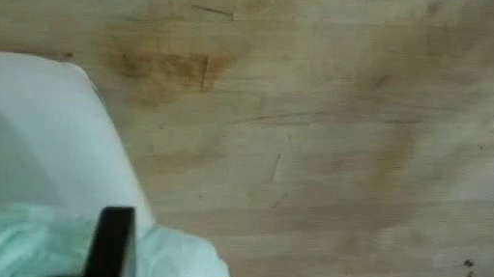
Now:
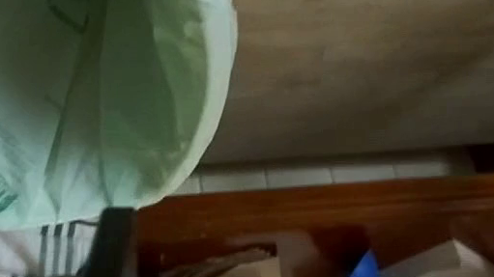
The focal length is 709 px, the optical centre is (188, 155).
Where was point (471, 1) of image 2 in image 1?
out of view
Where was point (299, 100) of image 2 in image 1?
out of view
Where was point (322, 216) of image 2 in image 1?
out of view
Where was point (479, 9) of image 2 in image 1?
out of view
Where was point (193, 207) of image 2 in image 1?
out of view
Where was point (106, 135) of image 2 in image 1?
out of view
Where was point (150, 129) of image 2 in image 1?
out of view
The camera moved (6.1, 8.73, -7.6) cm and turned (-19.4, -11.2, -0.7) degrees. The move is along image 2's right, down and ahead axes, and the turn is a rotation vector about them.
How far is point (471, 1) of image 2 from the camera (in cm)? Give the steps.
Same point in image 1: out of view, so can't triangulate
Depth by eye ≈ 64.9 cm
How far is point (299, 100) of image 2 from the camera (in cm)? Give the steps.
Same point in image 1: out of view, so can't triangulate
Depth by eye ≈ 74.7 cm
